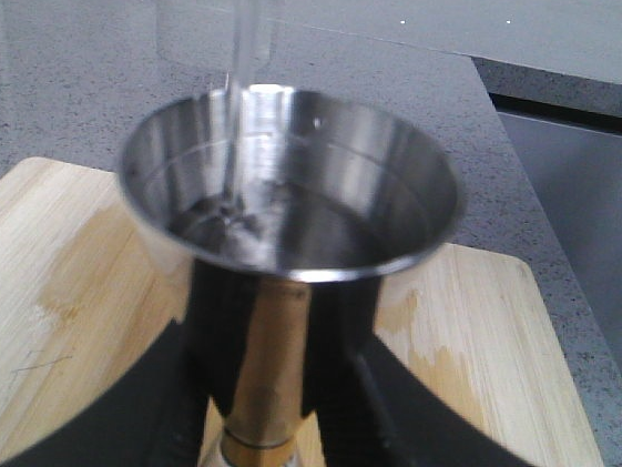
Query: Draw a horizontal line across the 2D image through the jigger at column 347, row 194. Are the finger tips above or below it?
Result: below
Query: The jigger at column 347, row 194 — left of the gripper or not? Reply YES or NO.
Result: NO
